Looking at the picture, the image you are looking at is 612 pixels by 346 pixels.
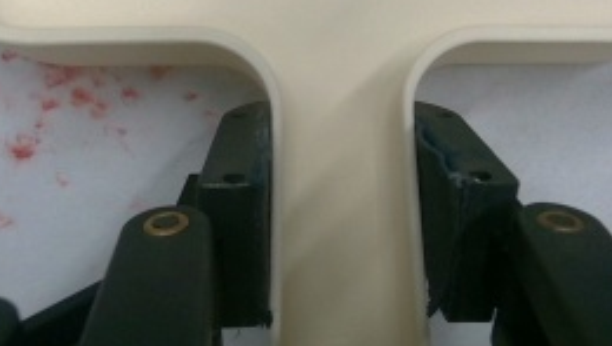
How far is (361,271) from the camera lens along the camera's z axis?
0.095m

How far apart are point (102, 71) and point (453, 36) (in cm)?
7.3

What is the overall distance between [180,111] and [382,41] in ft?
0.149

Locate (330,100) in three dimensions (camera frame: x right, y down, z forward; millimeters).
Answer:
(5, -14, 102)

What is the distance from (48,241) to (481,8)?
0.335 feet

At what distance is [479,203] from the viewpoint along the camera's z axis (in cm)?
7.0

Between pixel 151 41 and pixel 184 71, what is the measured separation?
0.021m

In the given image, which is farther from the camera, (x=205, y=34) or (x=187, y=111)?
(x=187, y=111)

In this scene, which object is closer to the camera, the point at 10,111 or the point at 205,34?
the point at 205,34

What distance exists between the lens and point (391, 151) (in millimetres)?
95

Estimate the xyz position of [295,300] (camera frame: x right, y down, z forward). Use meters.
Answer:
(-0.002, 0.023, 0.094)

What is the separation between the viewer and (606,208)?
0.358 ft

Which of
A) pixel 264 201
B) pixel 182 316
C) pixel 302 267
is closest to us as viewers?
pixel 182 316

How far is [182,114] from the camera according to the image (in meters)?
0.111

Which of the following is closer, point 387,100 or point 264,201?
point 264,201

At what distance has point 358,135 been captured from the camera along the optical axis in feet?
0.328

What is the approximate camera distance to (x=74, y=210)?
0.107 meters

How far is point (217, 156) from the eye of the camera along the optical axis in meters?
0.076

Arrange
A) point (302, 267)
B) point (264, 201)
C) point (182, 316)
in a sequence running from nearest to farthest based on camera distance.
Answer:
point (182, 316), point (264, 201), point (302, 267)

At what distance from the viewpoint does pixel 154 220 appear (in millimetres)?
66

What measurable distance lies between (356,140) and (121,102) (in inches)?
2.04

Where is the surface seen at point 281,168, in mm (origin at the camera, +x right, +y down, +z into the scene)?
(-4, -1, 90)
